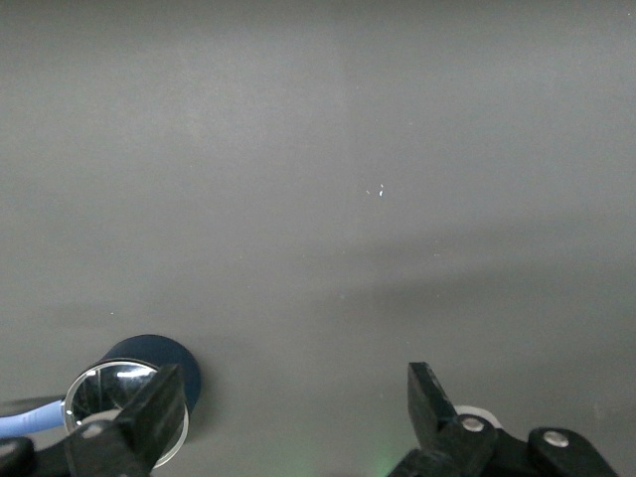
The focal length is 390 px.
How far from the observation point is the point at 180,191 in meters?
0.553

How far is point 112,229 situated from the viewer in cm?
56.4

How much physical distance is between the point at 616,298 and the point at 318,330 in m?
0.475

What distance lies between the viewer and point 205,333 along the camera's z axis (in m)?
0.604

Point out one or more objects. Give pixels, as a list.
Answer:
- container (134,389)

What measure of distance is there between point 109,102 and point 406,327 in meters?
0.543

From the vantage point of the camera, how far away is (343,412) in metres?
0.642

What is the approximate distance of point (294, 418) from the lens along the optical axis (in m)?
0.643

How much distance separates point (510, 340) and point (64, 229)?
0.709m

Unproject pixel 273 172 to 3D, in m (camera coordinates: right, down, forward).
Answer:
(-0.068, -0.100, 0.550)

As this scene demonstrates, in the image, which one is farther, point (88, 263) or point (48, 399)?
point (48, 399)

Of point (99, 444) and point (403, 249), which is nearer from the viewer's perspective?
point (99, 444)

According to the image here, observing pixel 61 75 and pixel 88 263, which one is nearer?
pixel 61 75

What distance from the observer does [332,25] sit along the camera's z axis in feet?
1.663

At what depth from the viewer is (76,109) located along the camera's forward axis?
0.525m

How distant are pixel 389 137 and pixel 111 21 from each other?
0.399 meters

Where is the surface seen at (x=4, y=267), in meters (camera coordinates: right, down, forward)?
(-0.476, 0.038, 0.573)

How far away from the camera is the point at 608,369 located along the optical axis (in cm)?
63.3
